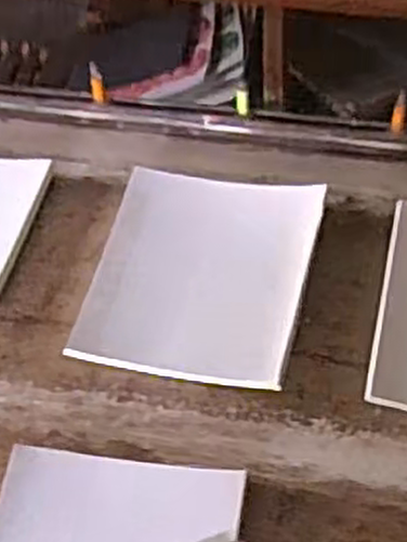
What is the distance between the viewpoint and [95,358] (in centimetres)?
84.7

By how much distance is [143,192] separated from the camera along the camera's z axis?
96.2cm

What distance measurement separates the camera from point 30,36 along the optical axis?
2028 mm

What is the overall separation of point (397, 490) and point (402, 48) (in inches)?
40.94

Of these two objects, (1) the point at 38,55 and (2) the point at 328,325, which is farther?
(1) the point at 38,55

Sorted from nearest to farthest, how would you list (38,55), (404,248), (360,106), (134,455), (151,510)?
(151,510) < (134,455) < (404,248) < (360,106) < (38,55)

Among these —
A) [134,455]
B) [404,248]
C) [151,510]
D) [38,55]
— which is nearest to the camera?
[151,510]

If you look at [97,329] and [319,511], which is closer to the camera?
[319,511]

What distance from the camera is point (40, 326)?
2.955 feet

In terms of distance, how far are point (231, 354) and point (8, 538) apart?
10.93 inches

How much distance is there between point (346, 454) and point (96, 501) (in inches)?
9.56

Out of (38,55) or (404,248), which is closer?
(404,248)

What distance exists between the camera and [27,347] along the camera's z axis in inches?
34.84

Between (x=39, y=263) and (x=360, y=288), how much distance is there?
1.181ft

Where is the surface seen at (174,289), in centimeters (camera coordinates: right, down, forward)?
(-3.0, 2.1, 87.2)

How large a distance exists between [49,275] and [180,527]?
1.153ft

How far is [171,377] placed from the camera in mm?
834

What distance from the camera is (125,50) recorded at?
6.770 ft

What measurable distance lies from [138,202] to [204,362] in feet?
0.737

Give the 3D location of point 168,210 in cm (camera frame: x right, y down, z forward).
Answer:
(-3.9, -6.5, 93.6)

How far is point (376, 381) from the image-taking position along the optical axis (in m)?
0.812

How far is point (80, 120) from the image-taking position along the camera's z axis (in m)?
1.074

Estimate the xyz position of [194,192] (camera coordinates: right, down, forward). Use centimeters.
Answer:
(-1.1, -8.7, 95.1)
